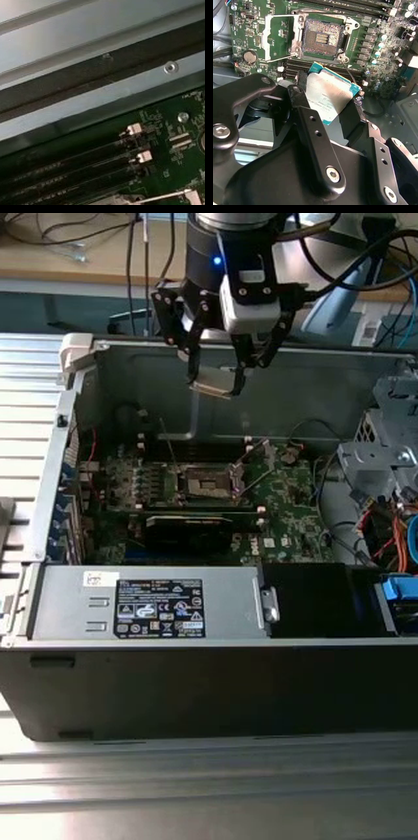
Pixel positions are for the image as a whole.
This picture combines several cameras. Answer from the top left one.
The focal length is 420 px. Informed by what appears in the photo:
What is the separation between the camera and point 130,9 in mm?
330

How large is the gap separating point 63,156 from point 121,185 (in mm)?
48

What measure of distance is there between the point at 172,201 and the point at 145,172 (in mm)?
29

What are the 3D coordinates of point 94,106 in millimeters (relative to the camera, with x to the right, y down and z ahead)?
(-3, 2, 161)

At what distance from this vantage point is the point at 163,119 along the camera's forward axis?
313 mm

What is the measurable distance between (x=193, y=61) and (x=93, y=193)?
16.3 centimetres

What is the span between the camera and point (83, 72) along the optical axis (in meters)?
0.161

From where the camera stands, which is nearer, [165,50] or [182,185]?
[165,50]

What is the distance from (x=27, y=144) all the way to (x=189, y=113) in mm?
122

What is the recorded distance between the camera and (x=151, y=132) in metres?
0.310

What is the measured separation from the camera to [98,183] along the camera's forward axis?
0.300m

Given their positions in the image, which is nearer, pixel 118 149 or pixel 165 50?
pixel 165 50

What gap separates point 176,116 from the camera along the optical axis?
1.030ft

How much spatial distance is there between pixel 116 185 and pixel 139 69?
15.6 cm

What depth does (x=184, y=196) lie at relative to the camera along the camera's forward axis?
0.304m

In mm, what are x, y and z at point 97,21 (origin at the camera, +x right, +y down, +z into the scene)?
(-4, -62, 328)

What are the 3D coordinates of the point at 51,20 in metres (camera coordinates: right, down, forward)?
(-0.040, -0.063, 0.326)

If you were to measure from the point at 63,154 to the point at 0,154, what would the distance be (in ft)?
0.152

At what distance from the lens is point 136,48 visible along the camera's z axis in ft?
0.539

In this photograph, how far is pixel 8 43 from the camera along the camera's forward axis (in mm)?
322
